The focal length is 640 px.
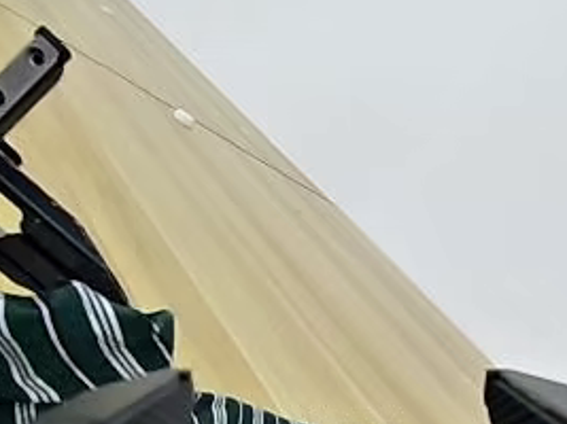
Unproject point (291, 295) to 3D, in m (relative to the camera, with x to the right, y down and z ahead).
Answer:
(0.008, 0.078, 0.600)

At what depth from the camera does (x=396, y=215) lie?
82.9cm

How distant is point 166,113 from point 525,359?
0.507 metres

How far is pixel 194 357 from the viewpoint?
0.417 m

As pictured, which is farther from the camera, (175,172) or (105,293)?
(175,172)

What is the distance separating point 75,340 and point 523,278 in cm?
58.5

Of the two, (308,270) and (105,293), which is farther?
(308,270)

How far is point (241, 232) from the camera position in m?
0.663

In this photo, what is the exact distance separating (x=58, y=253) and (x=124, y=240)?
0.207m

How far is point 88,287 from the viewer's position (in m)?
0.276

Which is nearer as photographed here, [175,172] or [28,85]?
[28,85]

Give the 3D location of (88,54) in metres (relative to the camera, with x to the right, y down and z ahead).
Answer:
(-0.229, -0.180, 0.803)

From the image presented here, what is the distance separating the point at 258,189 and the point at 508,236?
0.297 m

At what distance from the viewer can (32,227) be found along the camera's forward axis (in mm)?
267

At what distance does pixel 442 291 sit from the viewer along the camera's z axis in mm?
774

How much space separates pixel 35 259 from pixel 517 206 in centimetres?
61.3

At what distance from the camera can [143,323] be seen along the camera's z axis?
29.5cm

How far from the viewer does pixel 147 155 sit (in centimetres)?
65.6

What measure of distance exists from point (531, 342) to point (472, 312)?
0.075 metres

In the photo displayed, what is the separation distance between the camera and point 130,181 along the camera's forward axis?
571 millimetres

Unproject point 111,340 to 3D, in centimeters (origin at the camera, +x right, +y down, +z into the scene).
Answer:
(-7.6, 5.6, 27.8)
